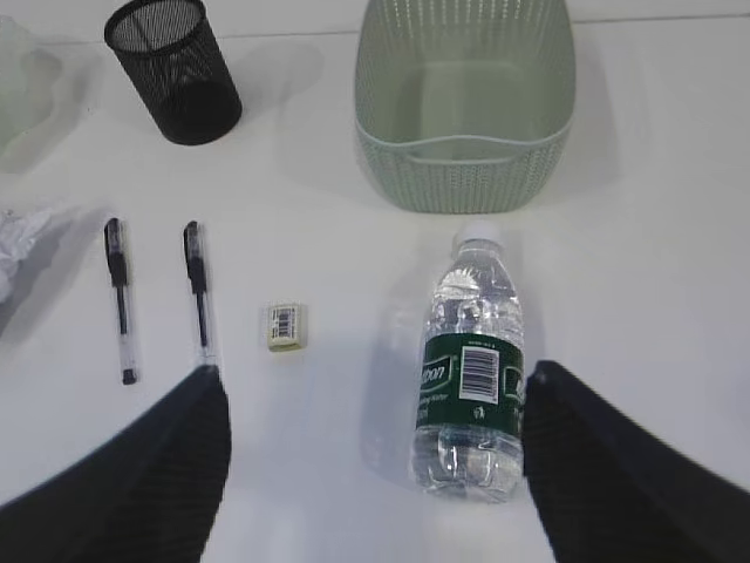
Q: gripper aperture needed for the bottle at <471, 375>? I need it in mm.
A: Approx. 56 millimeters.
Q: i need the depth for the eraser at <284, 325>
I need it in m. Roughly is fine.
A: Approx. 0.40 meters.
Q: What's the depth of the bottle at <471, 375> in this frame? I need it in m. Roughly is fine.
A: Approx. 0.32 meters.
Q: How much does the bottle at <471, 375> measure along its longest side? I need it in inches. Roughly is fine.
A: Approx. 7 inches.
